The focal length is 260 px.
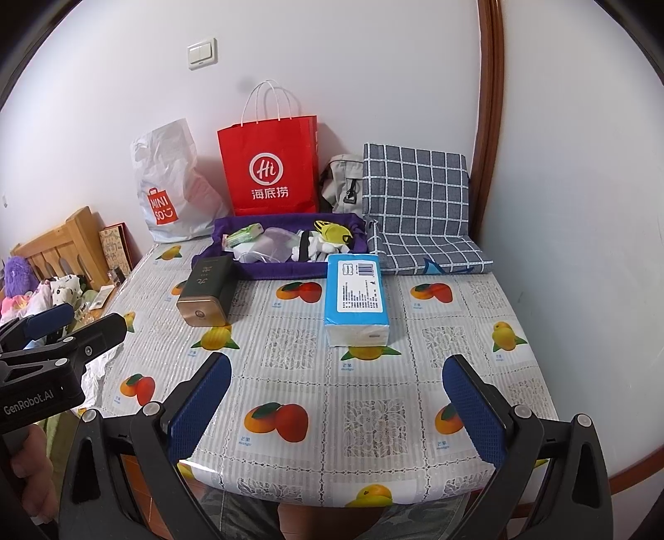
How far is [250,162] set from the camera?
0.548 m

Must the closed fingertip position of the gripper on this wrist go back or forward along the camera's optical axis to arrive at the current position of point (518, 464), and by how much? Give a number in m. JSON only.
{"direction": "back", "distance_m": 0.088}

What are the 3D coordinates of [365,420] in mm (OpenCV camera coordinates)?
(35, 174, 290)

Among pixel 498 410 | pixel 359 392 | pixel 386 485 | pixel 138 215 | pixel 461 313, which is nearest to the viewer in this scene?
pixel 498 410

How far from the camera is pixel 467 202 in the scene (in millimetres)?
561

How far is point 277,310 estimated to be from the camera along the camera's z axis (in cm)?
43.5

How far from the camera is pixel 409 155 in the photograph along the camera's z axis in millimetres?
534

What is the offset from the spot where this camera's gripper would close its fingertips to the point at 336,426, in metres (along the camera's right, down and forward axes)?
(-0.002, 0.143, 0.156)

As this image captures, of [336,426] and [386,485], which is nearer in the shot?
[386,485]

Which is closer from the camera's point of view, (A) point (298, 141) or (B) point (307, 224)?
(A) point (298, 141)

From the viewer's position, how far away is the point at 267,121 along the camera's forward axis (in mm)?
490

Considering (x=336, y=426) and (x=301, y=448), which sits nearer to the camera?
(x=301, y=448)

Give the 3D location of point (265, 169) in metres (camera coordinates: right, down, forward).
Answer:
(-0.175, -0.275, 0.562)

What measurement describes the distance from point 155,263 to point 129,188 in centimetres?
41.6

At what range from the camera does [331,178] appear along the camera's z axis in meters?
0.642

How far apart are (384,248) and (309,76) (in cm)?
49.8

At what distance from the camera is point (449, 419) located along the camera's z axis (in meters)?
0.280

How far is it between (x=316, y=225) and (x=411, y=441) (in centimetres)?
45.0

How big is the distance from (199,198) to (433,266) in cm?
56.9

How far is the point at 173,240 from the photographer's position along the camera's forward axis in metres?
0.606

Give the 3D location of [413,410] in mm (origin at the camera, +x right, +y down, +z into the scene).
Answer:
(100, 167, 296)

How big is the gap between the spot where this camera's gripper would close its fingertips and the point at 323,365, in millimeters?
237

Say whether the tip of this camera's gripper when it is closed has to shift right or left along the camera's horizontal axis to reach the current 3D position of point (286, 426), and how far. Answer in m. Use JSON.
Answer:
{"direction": "left", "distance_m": 0.066}

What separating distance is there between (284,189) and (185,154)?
0.879 feet

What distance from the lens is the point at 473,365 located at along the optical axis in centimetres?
33.8

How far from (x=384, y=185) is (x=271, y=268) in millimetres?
305

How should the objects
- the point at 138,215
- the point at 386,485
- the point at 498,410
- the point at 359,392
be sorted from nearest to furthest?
the point at 498,410, the point at 386,485, the point at 359,392, the point at 138,215
